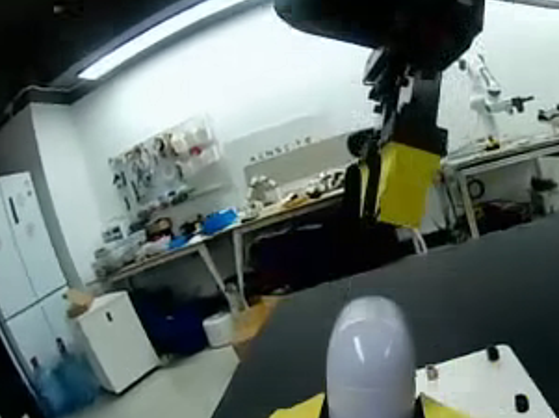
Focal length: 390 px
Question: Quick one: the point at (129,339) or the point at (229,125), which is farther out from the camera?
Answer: the point at (229,125)

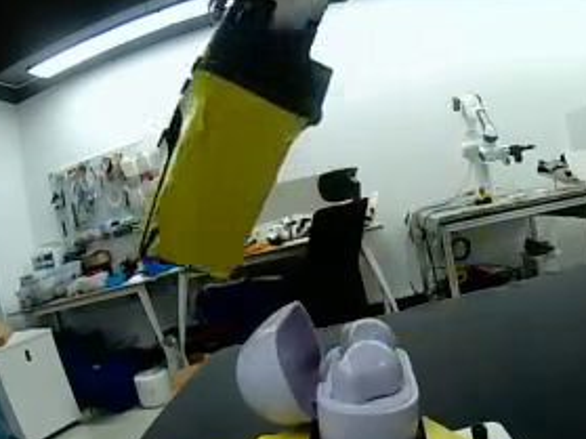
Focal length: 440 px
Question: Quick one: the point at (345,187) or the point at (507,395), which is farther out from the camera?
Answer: the point at (345,187)

